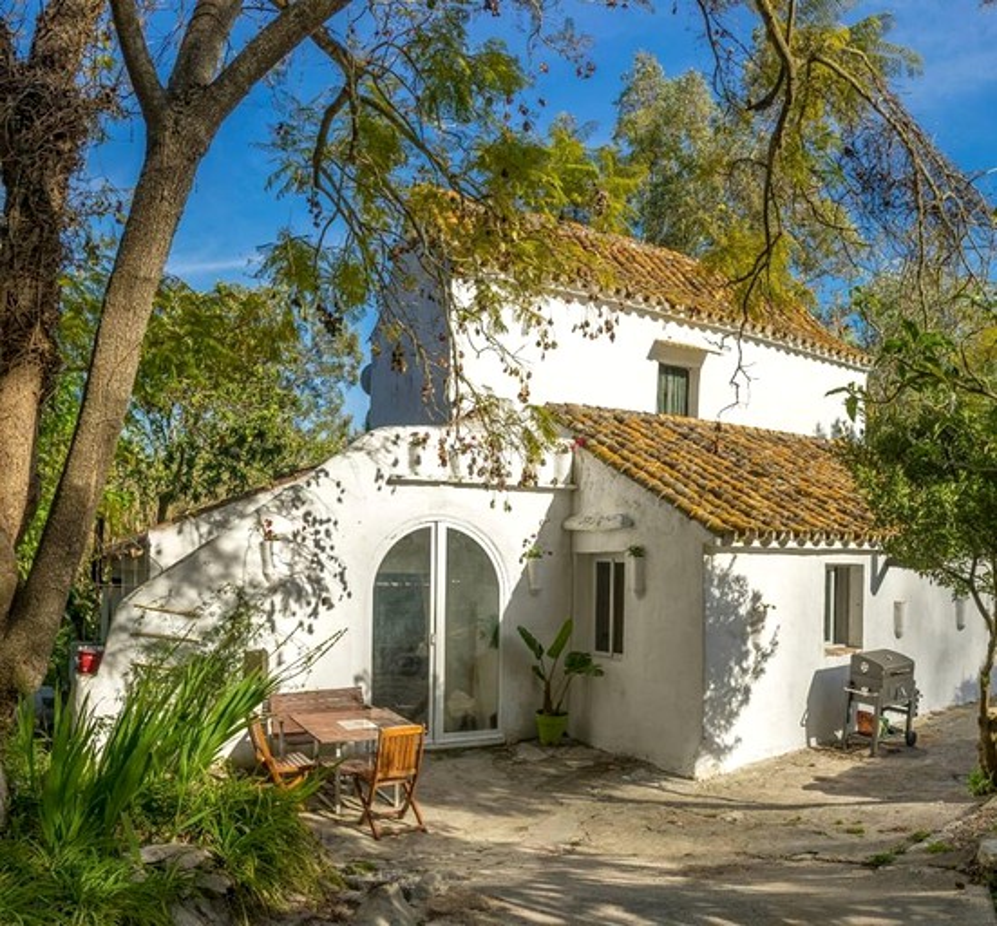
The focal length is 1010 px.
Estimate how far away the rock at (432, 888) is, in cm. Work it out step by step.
Edge pixels: (410, 897), (449, 880)
Real span ≈ 29.7 cm
Span in the image = sqrt((449 - 410)^2 + (897 - 880)^2) = 43 px
Depth = focal length * real span / span in the image = 1010 * 29.7 / 43 = 697.6 cm
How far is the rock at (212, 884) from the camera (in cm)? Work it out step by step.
Edge pixels: (195, 884), (233, 884)
Real span ≈ 21.8 cm
Span in the image = 233 - 195 = 38 px
Depth = focal length * real span / span in the image = 1010 * 21.8 / 38 = 579.4 cm
